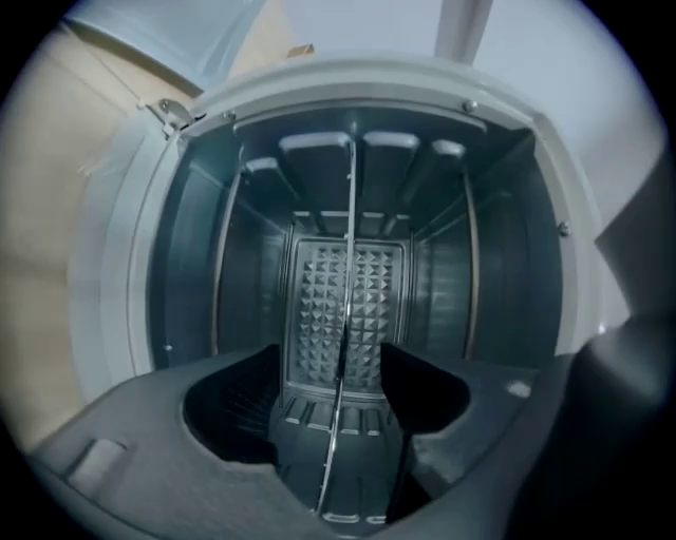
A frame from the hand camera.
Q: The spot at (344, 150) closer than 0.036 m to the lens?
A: no
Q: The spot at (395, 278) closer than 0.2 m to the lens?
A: no
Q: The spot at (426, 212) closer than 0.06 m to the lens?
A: no
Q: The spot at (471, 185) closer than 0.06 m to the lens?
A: no
